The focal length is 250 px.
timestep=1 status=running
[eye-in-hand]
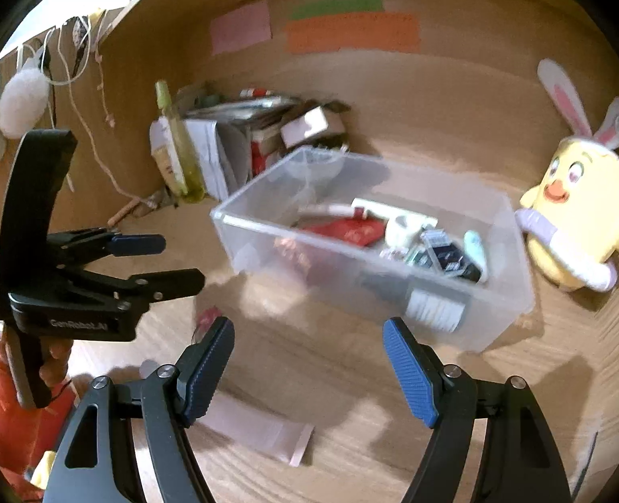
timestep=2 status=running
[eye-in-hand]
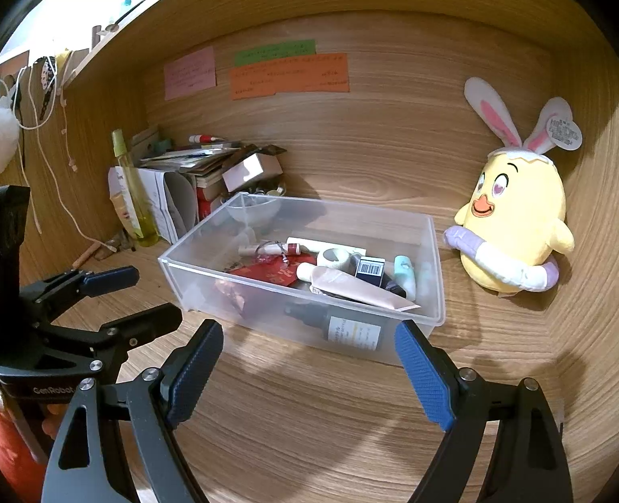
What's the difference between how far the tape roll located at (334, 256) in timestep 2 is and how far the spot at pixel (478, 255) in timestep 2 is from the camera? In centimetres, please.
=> ~9.5 centimeters.
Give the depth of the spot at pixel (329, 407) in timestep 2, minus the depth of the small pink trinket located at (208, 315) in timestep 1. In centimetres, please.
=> -4.6 centimeters.
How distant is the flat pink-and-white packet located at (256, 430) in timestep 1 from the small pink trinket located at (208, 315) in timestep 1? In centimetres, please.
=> ~11.9 centimeters.
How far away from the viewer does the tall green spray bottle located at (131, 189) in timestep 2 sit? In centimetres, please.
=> ~32.4 centimeters.
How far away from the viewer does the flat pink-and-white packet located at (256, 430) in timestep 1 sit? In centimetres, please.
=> ~13.3 centimeters.
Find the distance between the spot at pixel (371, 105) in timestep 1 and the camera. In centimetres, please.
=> ~31.6 centimeters.
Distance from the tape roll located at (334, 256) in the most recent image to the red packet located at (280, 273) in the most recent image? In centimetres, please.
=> ~6.8 centimeters.
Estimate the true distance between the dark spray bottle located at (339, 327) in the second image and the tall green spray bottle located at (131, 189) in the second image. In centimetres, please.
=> ~38.4 centimeters.
